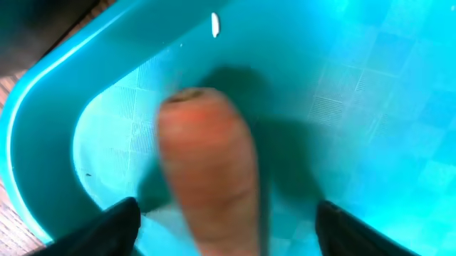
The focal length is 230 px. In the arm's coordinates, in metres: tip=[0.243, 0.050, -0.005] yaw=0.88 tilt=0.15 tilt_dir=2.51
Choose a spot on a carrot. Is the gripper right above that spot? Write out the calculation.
Carrot: at (210, 171)
Spot straight below the gripper: (226, 205)
Error right in the picture ≈ -0.005 m
Error up in the picture ≈ 0.026 m
Picture right, in the arm's axes = (cos(yaw), sin(yaw)) = (cos(0.88), sin(0.88)) = (0.637, 0.771)
Picture up, in the arm's axes = (-sin(yaw), cos(yaw)) = (-0.771, 0.637)
Move = error right * picture right + error up * picture up = -0.005 * (0.637, 0.771) + 0.026 * (-0.771, 0.637) = (-0.023, 0.013) m
New position = tip + move = (0.243, 0.050) + (-0.023, 0.013) = (0.220, 0.063) m
Distance to move = sqrt((-0.023)^2 + 0.013^2) = 0.026 m
Lined up (within 0.02 m)? 0.026 >= 0.02, so no
